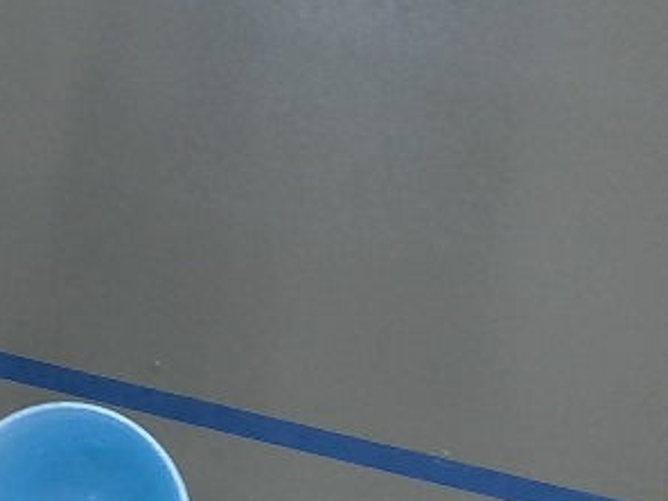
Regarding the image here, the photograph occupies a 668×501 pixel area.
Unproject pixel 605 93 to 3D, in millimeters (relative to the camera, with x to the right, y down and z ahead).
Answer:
(110, -64, 447)

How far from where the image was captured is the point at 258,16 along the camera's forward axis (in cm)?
43.9

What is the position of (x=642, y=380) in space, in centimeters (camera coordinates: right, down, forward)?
(12.1, 5.2, 42.8)

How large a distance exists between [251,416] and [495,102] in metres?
0.16

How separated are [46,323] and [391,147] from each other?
0.519ft

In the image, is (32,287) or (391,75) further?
(391,75)

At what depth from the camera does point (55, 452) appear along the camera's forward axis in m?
0.36

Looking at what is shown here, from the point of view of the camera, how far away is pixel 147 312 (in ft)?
1.36

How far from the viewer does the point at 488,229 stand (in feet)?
1.42

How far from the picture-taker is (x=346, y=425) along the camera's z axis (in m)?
0.41

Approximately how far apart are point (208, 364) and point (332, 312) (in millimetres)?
54

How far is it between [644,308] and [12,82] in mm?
273

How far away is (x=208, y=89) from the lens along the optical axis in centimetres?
43.2

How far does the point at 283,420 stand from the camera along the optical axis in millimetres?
413

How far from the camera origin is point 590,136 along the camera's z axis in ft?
1.45

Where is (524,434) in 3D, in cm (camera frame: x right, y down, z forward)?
(7.5, 7.3, 42.0)

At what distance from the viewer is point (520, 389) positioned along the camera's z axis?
1.389 feet

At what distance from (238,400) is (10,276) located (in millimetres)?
105

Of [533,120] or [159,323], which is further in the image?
[533,120]

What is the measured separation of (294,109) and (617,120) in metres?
0.13
